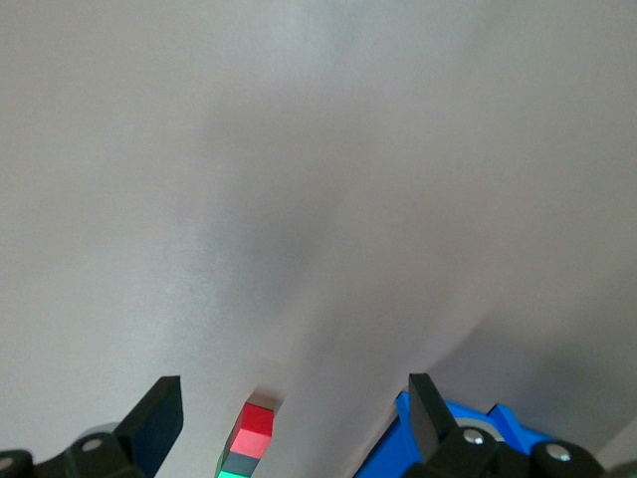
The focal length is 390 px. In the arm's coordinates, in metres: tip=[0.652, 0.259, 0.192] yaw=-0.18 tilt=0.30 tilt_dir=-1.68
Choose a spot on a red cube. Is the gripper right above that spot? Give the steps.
Red cube: pixel (254, 427)
Where the gripper would land: (301, 218)
Gap right in the image ~ -0.056 m
Gap up in the image ~ -0.223 m
Image right, in the arm's axes = (cos(yaw), sin(yaw)) = (cos(-0.18), sin(-0.18)) = (0.984, -0.179)
Image up, in the arm's axes = (-sin(yaw), cos(yaw)) = (0.179, 0.984)
Move = gap right * image right + gap up * image up = -0.056 * (0.984, -0.179) + (-0.223) * (0.179, 0.984) = (-0.095, -0.209) m
Goal = tip + move = (0.652, 0.259) + (-0.095, -0.209) = (0.557, 0.050) m
Distance to move = sqrt((-0.095)**2 + (-0.209)**2) = 0.230 m
Lined up (within 0.02 m)? 0.230 >= 0.02, so no
